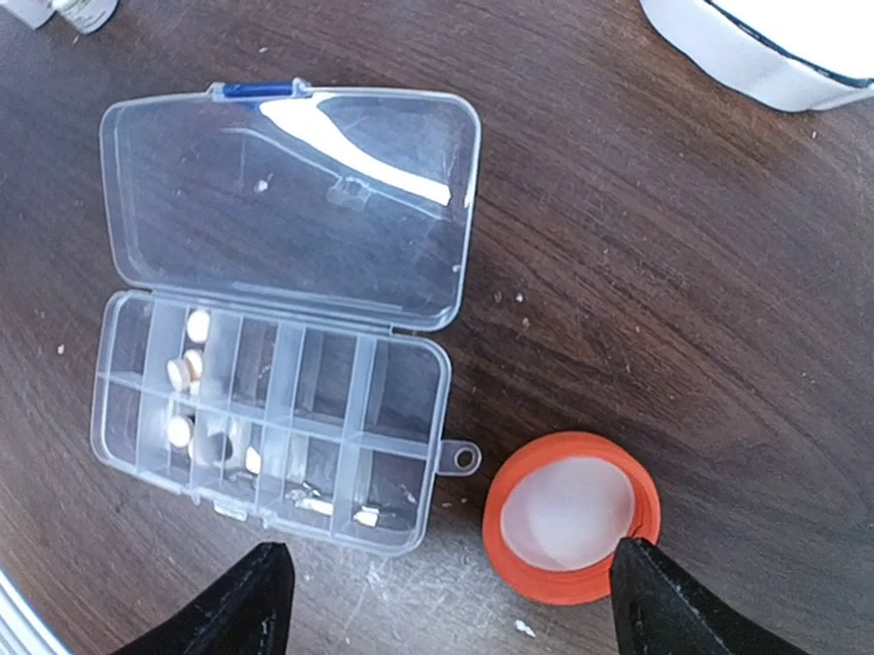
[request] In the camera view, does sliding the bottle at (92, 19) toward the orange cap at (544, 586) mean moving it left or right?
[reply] Right
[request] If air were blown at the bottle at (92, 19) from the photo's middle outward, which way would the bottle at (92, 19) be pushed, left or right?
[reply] Left
